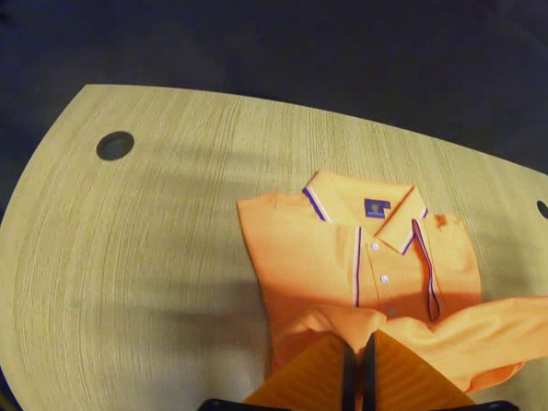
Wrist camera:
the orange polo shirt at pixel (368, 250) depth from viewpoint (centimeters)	34.9
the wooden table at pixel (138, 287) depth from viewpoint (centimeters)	29.3
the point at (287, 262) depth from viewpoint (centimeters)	32.8
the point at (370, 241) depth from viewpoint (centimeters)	35.6
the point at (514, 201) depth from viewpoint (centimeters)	46.2
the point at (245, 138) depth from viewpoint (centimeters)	42.3
